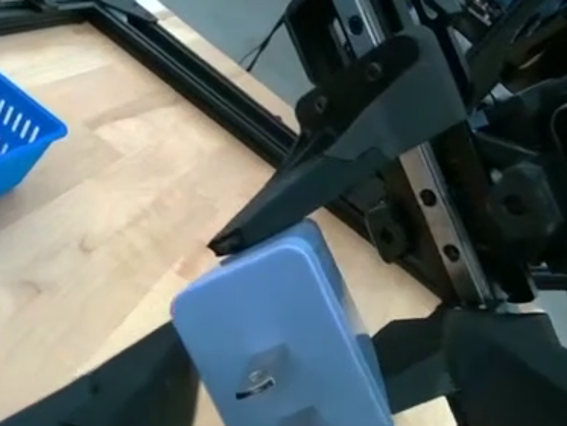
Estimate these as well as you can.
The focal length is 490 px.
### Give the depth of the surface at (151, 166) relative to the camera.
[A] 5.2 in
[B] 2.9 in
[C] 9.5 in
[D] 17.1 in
D

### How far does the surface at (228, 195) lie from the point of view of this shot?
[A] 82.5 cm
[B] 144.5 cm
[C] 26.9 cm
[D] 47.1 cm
D

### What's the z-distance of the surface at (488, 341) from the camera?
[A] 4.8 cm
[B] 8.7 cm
B

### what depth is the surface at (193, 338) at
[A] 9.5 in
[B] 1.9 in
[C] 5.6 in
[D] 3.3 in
D

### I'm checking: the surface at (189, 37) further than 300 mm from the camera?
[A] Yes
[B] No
A

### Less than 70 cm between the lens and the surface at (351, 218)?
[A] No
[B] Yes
B

